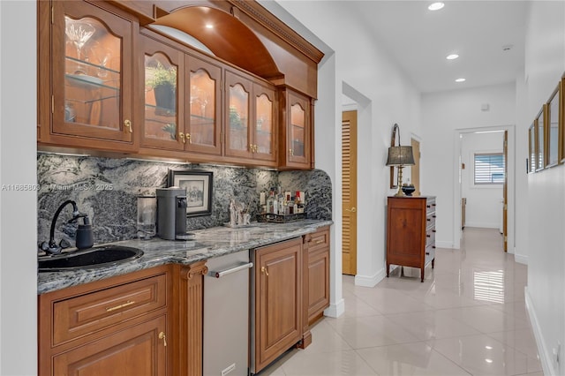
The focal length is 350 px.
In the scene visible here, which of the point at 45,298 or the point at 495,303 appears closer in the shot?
the point at 45,298

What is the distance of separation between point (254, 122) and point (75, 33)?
1463 millimetres

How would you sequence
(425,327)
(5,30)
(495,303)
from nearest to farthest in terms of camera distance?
(5,30)
(425,327)
(495,303)

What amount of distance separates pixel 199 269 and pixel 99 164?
87 cm

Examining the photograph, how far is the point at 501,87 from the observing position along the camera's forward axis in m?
6.70

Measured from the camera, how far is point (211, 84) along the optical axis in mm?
2379

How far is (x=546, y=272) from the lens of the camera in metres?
2.46

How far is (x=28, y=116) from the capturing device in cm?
117

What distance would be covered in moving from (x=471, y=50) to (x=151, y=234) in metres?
5.09

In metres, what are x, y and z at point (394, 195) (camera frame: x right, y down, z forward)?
(1.63, 0.11, 5.11)

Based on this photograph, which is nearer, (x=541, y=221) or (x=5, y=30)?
(x=5, y=30)

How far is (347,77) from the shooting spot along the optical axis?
3.69m

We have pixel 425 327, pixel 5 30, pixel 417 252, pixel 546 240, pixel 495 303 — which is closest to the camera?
pixel 5 30

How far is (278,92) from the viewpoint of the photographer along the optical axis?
3131 mm

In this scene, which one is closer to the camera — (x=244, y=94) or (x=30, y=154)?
(x=30, y=154)

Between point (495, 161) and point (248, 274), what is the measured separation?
33.4ft

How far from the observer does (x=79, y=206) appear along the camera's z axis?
74.0 inches

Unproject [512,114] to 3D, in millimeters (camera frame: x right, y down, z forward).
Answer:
(4312, -1382, 6570)

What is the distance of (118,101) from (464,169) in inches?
421

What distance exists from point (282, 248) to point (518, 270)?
179 inches

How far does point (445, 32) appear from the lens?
4.43 metres

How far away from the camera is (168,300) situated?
1.70 m

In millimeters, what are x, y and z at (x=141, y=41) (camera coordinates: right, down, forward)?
(-754, -787, 1876)
